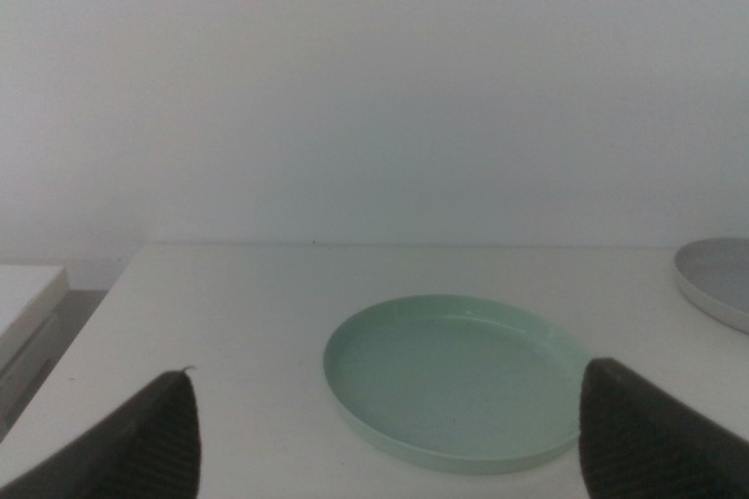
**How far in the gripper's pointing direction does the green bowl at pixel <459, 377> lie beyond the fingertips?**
27.9 cm from the fingertips.

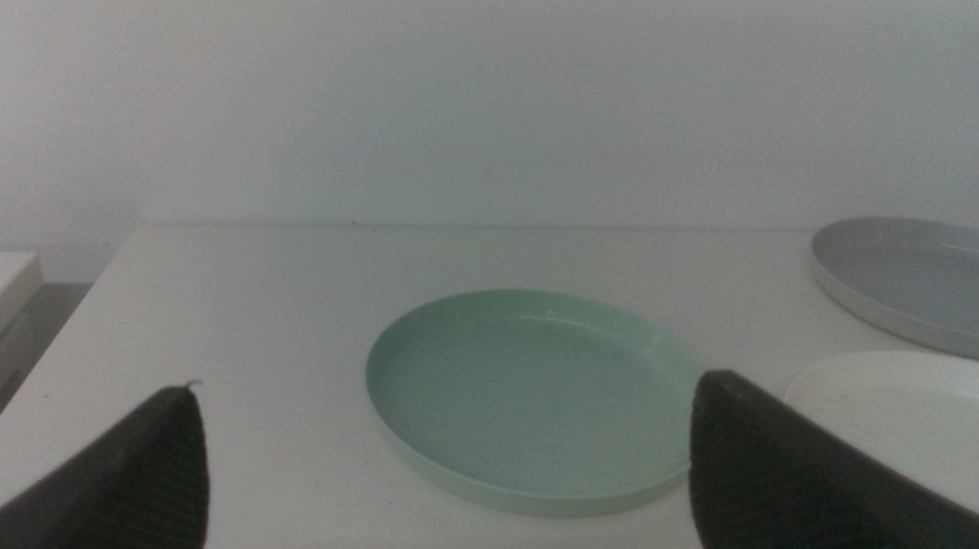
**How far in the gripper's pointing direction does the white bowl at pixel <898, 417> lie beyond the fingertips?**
26.5 cm from the fingertips.

